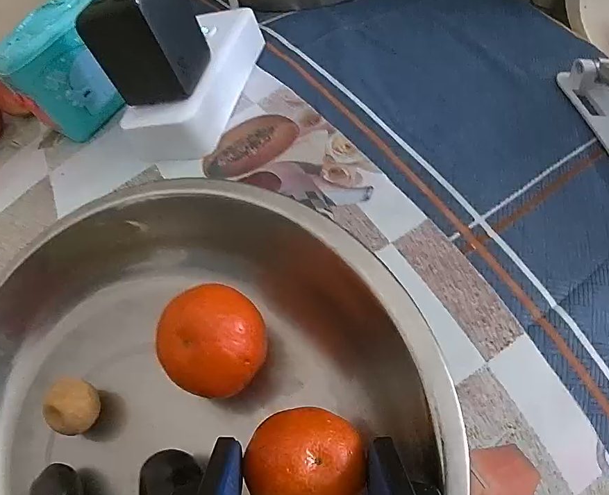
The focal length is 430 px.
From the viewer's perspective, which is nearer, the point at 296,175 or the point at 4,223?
the point at 296,175

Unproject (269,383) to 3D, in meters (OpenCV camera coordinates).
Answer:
(-0.013, 0.050, 0.153)

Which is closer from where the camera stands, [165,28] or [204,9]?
[165,28]

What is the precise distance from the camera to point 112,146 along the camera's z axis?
0.25 m

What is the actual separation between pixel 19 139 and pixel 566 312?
388 mm

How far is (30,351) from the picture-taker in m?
0.17

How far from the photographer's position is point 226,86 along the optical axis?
22.6 centimetres

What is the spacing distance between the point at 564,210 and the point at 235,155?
16.2 centimetres

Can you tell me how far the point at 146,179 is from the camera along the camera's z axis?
0.735 ft

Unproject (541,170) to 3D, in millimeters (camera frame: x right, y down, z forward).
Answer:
(112, -42, 181)

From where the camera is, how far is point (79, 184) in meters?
0.24

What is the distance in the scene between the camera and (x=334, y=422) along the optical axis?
0.373 ft

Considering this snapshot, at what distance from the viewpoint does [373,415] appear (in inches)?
5.26

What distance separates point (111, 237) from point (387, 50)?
193mm

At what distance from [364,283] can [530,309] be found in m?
0.07

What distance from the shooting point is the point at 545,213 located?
0.17 metres

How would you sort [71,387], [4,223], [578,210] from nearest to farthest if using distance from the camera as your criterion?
[71,387], [578,210], [4,223]
